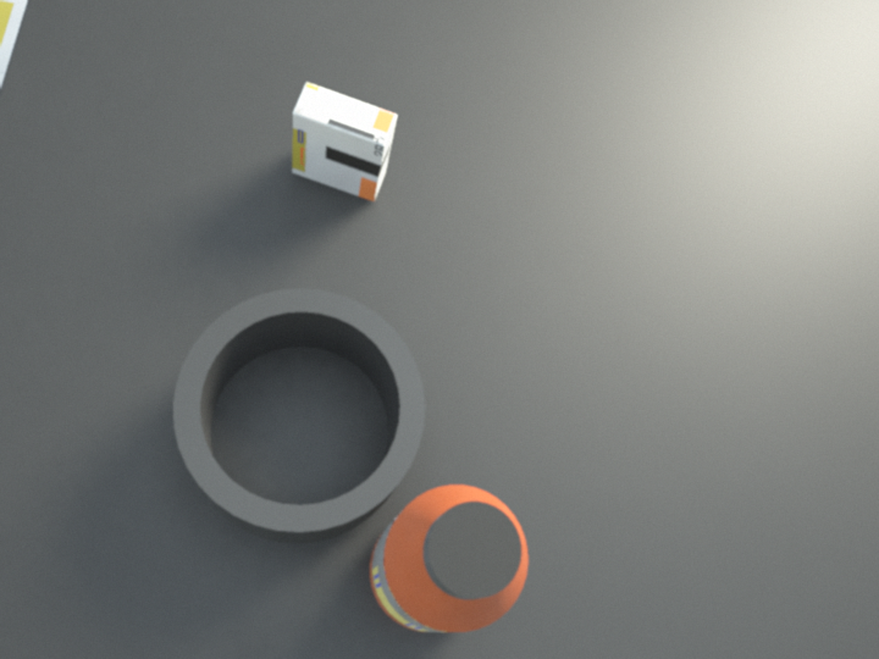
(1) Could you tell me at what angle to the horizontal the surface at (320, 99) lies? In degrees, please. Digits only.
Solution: 0
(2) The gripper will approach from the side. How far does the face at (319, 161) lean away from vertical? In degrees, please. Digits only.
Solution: 0
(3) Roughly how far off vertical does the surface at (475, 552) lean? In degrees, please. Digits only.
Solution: 90
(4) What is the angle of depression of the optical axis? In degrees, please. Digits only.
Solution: 70
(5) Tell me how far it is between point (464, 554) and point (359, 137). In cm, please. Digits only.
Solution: 18.5
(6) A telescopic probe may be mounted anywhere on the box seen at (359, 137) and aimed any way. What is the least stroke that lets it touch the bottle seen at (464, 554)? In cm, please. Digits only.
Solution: 14.6
